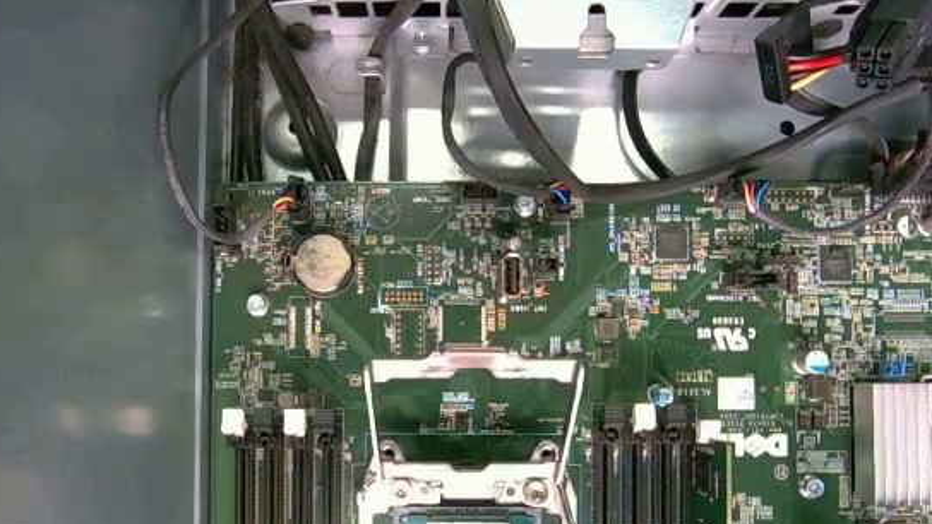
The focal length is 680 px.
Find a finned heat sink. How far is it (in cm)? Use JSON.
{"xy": [920, 440], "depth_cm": 22.7}
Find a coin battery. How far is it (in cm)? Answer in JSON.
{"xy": [322, 264], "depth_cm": 23.5}
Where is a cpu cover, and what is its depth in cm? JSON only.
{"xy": [475, 369], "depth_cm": 23.6}
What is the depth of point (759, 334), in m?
0.238
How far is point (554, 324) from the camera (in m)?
0.239
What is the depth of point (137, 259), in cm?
18.8
